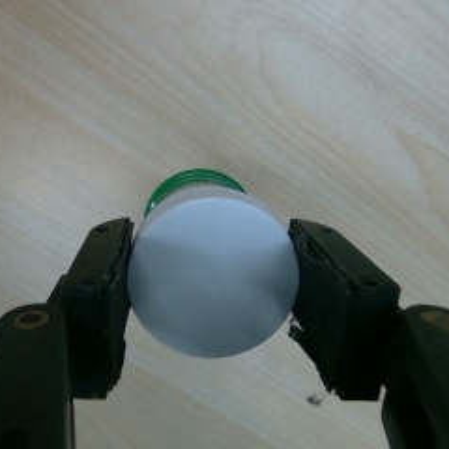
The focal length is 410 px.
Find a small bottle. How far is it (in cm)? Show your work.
Position in the image: (214, 262)
Opposite edges: (182, 352), (244, 192)
Apparent size = sqrt((244 - 182)^2 + (352 - 192)^2) = 172 px
True size: about 3.9 cm
Distance from the camera = focal length * true size / apparent size = 410 * 3.9 / 172 = 9.3 cm
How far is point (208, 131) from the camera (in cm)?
16.7
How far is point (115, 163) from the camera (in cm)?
16.9
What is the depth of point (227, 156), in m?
0.169
